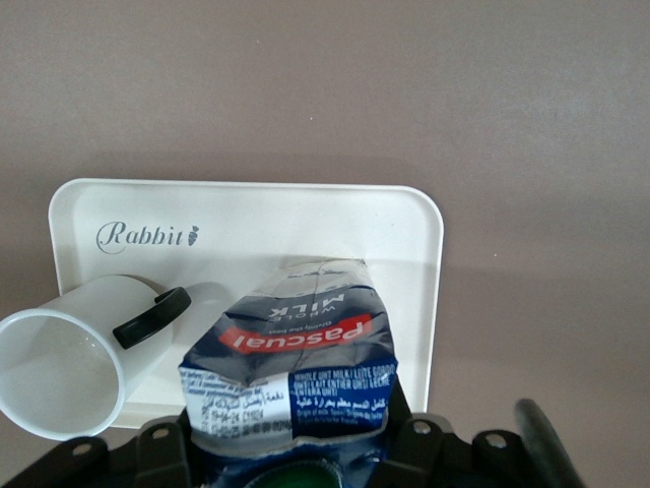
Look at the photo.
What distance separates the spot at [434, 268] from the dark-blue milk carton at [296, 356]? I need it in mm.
About 216mm.

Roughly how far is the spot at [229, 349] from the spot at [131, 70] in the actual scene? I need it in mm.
About 263mm.

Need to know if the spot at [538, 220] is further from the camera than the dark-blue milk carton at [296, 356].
Yes.

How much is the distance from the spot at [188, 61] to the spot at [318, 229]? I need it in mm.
About 155mm.

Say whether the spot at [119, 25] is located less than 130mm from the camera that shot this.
No.

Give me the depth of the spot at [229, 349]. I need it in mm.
About 117mm.

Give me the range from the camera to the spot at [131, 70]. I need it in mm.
About 289mm.

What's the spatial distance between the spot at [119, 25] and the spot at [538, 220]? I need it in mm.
About 342mm.

